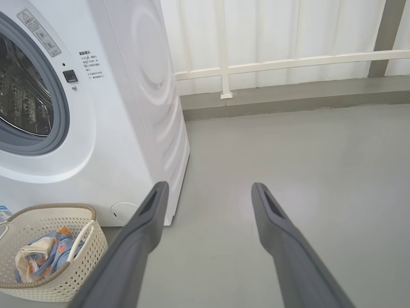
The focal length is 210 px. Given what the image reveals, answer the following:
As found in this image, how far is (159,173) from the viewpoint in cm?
56.3

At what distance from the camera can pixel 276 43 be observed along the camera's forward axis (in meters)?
1.112

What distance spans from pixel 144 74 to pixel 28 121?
0.371 m

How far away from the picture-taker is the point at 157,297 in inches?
18.90

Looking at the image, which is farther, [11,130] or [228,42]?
[228,42]

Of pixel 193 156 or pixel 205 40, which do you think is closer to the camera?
pixel 193 156

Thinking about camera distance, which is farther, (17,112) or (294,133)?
(294,133)

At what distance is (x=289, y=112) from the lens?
3.755 feet

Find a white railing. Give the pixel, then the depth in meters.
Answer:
[314,60], 1.106 meters

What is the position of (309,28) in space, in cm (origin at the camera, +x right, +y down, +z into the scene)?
(52.3, -62.8, 104.8)

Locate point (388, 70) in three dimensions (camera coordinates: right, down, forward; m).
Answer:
(1.017, -0.460, 1.143)

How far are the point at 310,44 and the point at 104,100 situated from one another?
1.108 meters

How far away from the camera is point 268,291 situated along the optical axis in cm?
45.7

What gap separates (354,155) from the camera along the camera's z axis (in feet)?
2.558

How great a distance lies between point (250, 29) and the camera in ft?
3.568

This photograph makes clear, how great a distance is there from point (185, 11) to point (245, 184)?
92.7 centimetres

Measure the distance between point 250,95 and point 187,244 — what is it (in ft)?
3.066

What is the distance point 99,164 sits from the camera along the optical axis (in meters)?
0.494
